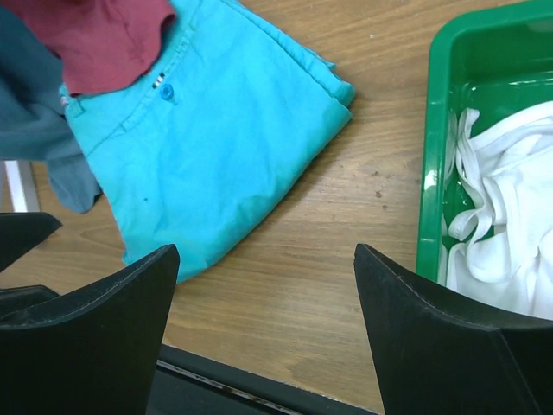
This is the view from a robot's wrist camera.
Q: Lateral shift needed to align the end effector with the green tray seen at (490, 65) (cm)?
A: Should be 13.9cm right.
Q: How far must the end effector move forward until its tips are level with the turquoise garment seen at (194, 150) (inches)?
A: Looks like 6.7in.
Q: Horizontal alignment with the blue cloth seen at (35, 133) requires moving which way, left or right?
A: I'd say left.
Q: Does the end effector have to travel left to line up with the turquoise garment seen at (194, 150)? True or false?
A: True.
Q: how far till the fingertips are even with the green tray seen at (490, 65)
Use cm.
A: About 12.1cm along the axis.
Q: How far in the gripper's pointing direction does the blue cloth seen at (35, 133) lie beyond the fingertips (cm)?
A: About 25.0cm, forward only.
